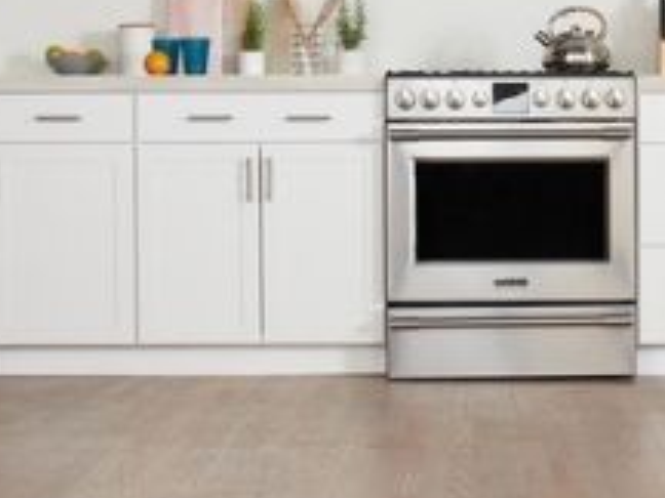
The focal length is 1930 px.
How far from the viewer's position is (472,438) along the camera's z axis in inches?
187

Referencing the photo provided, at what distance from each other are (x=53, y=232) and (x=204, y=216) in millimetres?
467

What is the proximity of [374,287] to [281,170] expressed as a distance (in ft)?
1.50

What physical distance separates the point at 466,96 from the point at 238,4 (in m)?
1.06

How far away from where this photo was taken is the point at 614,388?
5.66 m

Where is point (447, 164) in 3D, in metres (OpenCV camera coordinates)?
(0.35, -0.26, 5.89)

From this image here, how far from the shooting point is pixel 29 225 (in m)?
6.10

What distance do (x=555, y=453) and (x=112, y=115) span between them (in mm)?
2165

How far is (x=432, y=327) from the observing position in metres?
5.90

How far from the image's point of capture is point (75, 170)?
608 cm

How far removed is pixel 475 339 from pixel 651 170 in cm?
75

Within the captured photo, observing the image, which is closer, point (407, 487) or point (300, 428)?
point (407, 487)

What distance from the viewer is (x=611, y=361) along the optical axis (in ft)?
19.1

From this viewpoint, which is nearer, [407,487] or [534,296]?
[407,487]

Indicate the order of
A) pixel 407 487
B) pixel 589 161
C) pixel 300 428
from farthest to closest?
pixel 589 161, pixel 300 428, pixel 407 487

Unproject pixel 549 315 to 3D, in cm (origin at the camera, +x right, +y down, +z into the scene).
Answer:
(66, 20, 586)

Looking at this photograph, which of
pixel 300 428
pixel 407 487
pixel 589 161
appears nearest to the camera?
pixel 407 487

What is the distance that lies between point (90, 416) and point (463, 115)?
147 cm

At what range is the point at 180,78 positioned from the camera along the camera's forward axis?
6.03 meters

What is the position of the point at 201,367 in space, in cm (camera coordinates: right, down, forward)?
(-40, 37, 611)

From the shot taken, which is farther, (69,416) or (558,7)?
(558,7)

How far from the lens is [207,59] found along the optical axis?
21.0 feet

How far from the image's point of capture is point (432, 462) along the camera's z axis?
4.40 m
